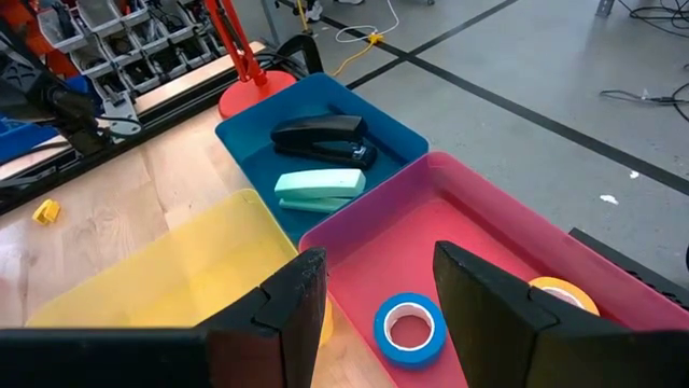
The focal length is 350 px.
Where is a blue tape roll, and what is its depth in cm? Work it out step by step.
Pixel: (407, 303)
Opposite edges: (410, 293), (410, 368)
Span in the image = 368 - 293 = 75 px
Actual span ≈ 6.1 cm
Distance = focal length · actual span / span in the image = 350 · 6.1 / 75 = 28.5 cm
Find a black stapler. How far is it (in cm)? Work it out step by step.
Pixel: (324, 138)
Opposite edges: (277, 126), (363, 143)
Span in the image = √((363 - 277)² + (143 - 126)²) = 88 px
Actual span ≈ 12.7 cm
Distance = focal length · actual span / span in the image = 350 · 12.7 / 88 = 50.5 cm
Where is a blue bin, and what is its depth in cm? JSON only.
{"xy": [317, 96], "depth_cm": 54.3}
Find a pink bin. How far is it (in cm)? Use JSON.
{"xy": [436, 204], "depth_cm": 40.6}
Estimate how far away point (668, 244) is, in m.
1.14
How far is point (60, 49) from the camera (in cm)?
170.5
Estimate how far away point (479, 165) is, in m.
1.53
